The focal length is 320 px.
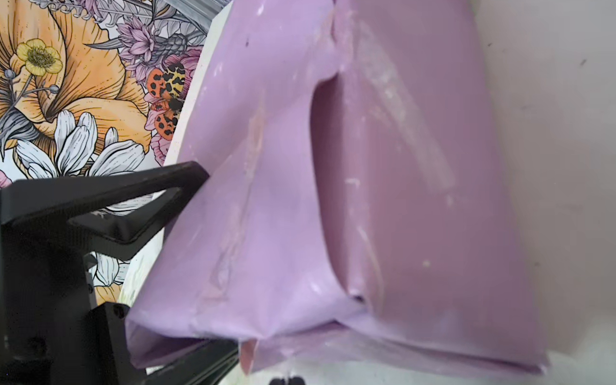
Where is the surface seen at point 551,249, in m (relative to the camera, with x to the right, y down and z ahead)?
(0.074, 0.017, 0.103)

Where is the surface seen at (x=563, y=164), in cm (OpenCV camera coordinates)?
(8.0, -0.8, 10.8)

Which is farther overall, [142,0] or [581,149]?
[142,0]

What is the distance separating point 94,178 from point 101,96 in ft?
2.007

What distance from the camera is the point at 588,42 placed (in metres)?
0.114

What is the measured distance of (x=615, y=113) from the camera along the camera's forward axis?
0.102m

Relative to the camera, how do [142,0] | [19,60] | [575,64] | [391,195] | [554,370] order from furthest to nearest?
[142,0] → [19,60] → [575,64] → [554,370] → [391,195]

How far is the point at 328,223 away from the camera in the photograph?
61 mm

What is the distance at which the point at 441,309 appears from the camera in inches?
2.43

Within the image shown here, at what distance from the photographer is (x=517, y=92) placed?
4.97 inches

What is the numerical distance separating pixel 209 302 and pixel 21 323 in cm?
8.0

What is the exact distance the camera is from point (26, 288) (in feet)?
0.376

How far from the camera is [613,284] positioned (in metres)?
0.090

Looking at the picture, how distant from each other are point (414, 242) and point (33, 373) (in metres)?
0.139

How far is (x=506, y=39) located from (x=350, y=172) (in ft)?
0.374

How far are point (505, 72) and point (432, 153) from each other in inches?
3.22

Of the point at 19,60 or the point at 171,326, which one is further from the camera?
the point at 19,60

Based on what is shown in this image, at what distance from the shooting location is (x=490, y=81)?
0.449 ft

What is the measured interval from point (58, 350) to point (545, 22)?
0.217 metres

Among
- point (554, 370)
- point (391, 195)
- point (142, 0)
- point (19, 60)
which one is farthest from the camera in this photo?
point (142, 0)

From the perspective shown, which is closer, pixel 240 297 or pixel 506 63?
pixel 240 297

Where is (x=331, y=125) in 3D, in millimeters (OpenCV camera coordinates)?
(5, -13, 72)

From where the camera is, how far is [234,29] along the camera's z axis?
0.555 ft
